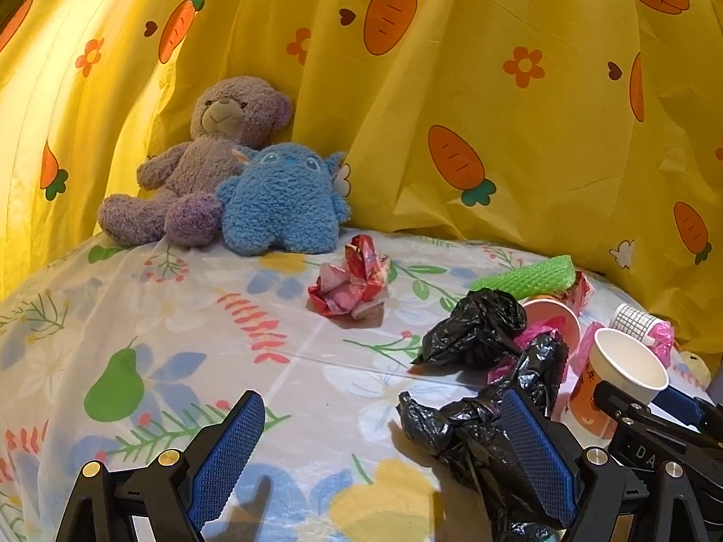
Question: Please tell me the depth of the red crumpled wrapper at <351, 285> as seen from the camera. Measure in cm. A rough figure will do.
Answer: I'd say 28cm.

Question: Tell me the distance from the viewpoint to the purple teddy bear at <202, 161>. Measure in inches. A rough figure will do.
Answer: Estimated at 17in.

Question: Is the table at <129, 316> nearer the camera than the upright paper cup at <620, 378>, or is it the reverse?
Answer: The upright paper cup sits closer.

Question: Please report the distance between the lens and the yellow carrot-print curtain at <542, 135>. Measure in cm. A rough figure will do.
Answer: I'd estimate 41cm.

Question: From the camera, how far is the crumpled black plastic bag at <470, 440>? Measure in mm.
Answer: The camera is 147mm from the crumpled black plastic bag at <470, 440>.

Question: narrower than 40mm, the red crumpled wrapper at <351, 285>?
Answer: No.

